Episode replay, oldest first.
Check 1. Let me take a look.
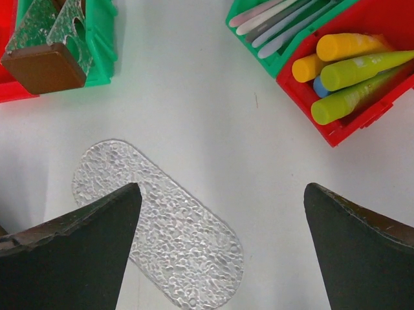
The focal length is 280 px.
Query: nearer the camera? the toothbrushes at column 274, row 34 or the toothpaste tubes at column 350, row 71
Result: The toothpaste tubes.
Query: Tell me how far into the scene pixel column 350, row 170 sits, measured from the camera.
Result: About 351 millimetres.
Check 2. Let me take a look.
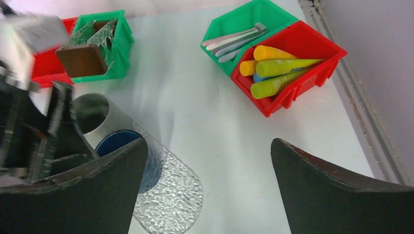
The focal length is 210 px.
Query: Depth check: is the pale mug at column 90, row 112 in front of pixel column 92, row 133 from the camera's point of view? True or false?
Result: False.
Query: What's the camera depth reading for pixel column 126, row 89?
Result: About 493 millimetres.
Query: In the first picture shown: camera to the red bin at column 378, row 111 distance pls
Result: About 286 millimetres.
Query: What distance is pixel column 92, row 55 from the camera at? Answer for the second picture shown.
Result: About 400 millimetres.
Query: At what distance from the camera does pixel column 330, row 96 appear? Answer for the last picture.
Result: About 419 millimetres.
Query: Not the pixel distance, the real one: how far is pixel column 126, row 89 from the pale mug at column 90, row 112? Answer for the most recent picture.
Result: About 105 millimetres.
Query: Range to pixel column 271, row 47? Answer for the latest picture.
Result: About 385 millimetres.
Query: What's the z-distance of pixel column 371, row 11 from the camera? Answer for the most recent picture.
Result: About 424 millimetres.
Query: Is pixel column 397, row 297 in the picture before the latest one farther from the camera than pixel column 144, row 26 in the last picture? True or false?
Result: False.
